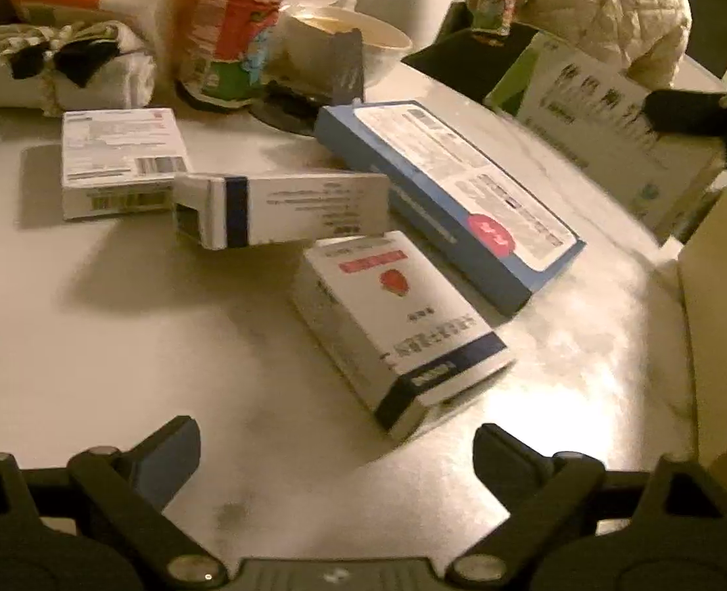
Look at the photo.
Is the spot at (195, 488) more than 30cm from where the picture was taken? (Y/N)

N

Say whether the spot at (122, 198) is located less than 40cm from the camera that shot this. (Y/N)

Y

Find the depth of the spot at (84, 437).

14.3cm

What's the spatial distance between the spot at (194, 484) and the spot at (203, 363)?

5.0cm

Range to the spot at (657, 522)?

6.3cm

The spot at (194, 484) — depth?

14.7cm

